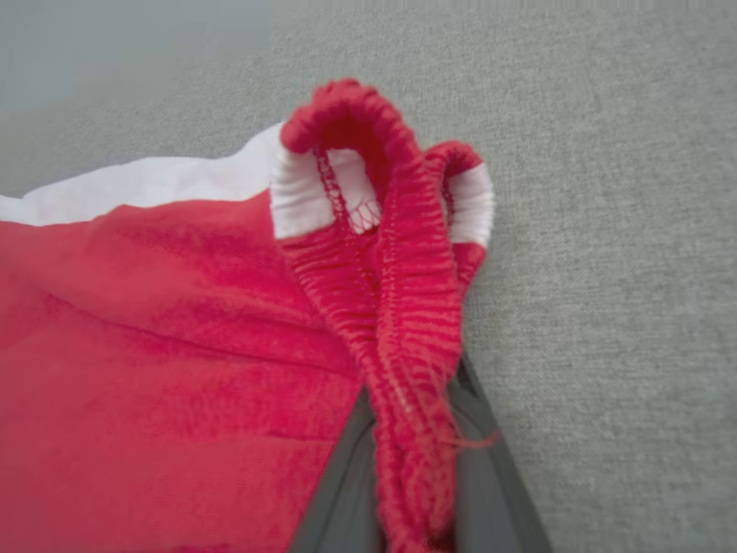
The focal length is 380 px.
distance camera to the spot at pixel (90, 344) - 15.6 cm
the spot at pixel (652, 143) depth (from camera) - 10.5 cm
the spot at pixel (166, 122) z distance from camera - 23.2 cm
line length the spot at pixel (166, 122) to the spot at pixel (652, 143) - 23.8 cm
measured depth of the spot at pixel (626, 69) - 12.5 cm
